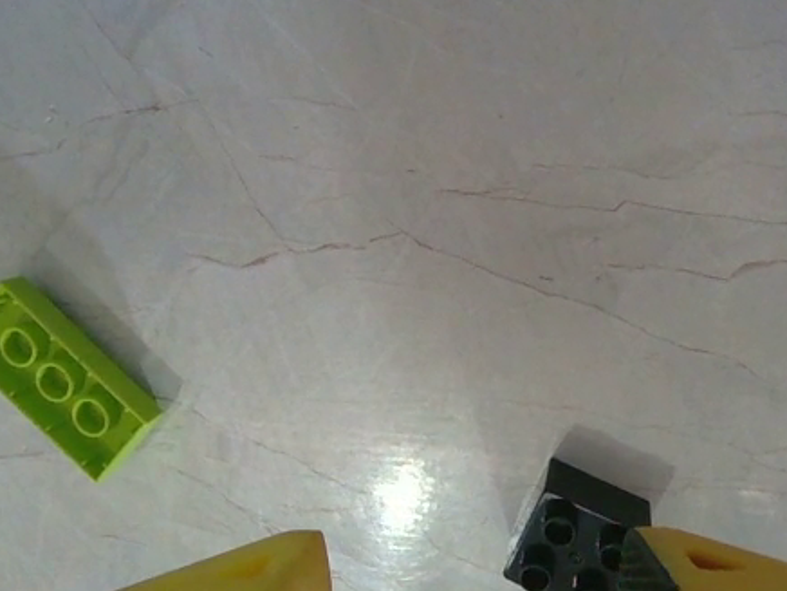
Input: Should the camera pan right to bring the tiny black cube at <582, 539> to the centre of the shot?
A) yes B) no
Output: A
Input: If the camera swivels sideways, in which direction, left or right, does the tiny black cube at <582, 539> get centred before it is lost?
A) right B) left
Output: A
